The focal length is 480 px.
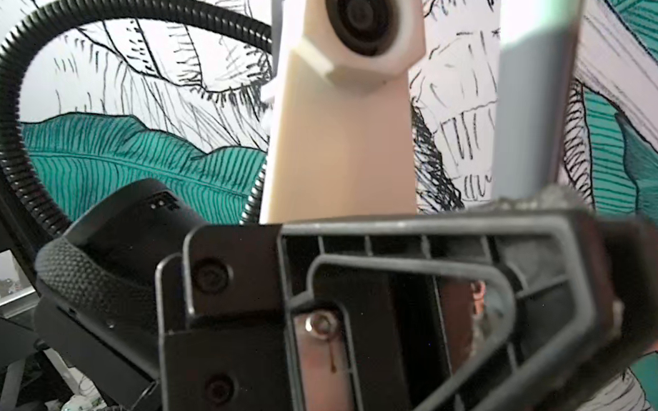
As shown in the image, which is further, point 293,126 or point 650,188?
point 650,188

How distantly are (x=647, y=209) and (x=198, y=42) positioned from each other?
1.483 ft

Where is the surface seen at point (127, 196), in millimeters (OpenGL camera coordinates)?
(-68, 1, -199)

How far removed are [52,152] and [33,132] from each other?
0.98 inches

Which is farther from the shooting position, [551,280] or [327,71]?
[327,71]

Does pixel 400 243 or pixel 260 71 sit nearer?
pixel 400 243

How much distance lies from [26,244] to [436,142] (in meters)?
0.470

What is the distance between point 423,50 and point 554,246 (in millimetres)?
100

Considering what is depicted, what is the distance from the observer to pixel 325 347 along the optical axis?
106 mm

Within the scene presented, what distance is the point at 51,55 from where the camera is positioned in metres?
0.581

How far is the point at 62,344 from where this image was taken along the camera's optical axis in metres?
0.207

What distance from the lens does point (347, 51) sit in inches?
5.50

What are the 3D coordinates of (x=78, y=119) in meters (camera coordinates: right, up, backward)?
(-0.243, 0.075, -0.592)

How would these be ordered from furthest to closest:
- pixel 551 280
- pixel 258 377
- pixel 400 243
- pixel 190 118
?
pixel 190 118, pixel 258 377, pixel 400 243, pixel 551 280

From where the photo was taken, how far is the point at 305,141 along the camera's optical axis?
145 mm

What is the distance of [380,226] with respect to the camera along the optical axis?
88 millimetres

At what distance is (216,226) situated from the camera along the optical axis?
119 millimetres

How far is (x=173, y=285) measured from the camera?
0.125m

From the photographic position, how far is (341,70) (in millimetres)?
140

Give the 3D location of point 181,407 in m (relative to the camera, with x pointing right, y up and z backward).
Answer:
(-0.031, -0.042, -0.114)

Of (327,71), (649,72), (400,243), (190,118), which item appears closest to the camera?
(400,243)

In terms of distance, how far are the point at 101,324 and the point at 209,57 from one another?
374mm

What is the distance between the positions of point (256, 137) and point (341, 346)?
43.1 cm
